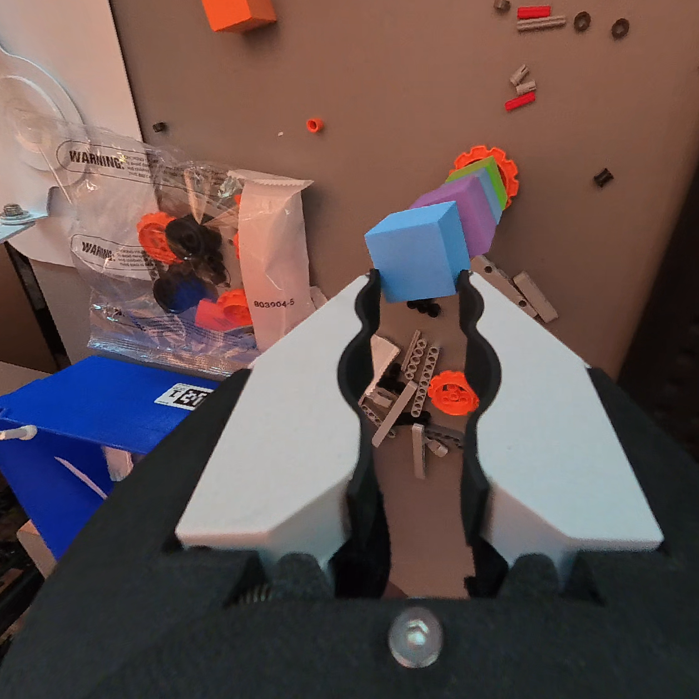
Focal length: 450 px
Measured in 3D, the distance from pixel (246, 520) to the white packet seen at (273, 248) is 24 centimeters.
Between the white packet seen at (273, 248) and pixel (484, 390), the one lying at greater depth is the white packet seen at (273, 248).
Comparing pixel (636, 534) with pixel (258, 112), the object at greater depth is pixel (258, 112).
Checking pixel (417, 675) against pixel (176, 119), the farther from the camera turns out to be pixel (176, 119).
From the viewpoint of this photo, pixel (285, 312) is 32 centimeters away.
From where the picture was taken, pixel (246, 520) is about 7 centimeters away.
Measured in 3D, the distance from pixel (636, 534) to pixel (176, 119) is 35 centimeters.
